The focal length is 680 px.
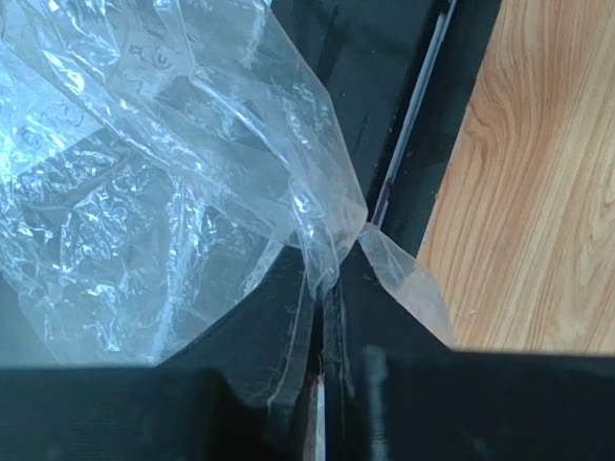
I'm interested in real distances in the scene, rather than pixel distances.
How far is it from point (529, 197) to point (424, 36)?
106mm

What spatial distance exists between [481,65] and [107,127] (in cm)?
19.7

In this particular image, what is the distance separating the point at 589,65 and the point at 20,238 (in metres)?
0.245

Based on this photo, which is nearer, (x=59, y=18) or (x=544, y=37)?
(x=59, y=18)

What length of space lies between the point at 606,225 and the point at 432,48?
0.437 feet

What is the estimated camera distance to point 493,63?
324 mm

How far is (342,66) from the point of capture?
0.382 metres

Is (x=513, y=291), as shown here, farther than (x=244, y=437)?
Yes

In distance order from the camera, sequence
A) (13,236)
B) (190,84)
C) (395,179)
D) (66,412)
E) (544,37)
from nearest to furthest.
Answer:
(66,412), (190,84), (13,236), (544,37), (395,179)

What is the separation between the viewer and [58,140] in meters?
0.218

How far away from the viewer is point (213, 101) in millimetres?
190

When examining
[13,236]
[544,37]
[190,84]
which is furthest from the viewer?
[544,37]

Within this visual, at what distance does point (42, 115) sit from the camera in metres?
0.214

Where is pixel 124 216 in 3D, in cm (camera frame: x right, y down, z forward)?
(-6.0, -0.5, 22.4)

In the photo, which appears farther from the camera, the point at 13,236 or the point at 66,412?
the point at 13,236

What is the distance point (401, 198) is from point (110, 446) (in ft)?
1.109

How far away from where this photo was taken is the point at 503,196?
0.316m

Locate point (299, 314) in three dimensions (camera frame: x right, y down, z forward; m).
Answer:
(-0.001, 0.012, 0.099)

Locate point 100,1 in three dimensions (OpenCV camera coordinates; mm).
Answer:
(-60, -66, 190)

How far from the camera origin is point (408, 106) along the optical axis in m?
0.359

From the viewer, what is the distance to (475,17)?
344 mm

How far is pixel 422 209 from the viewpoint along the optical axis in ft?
1.158

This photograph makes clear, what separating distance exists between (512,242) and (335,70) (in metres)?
0.145
